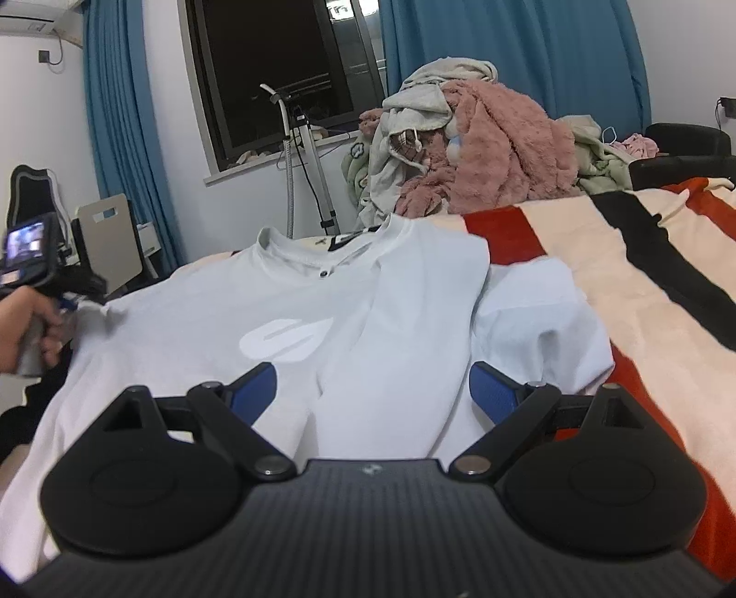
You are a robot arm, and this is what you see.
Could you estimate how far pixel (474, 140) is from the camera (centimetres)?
89.0 cm
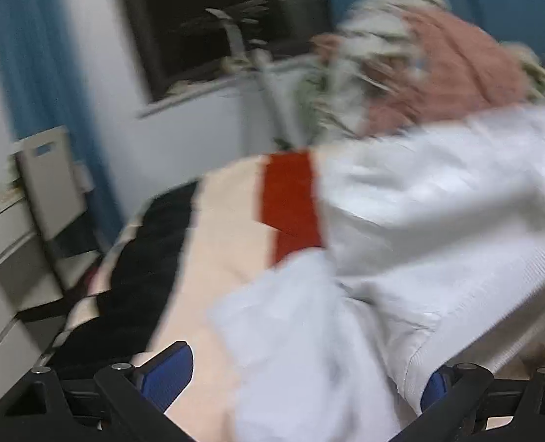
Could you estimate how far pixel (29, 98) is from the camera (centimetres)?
148.6 cm
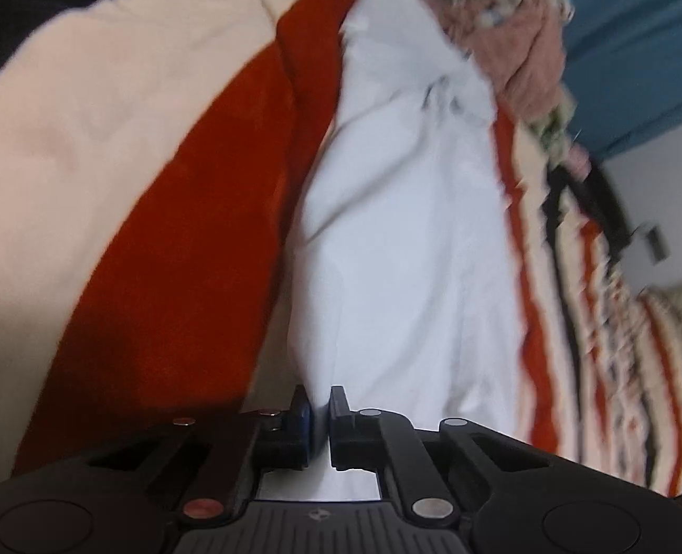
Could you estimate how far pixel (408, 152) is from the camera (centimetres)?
30.4 cm
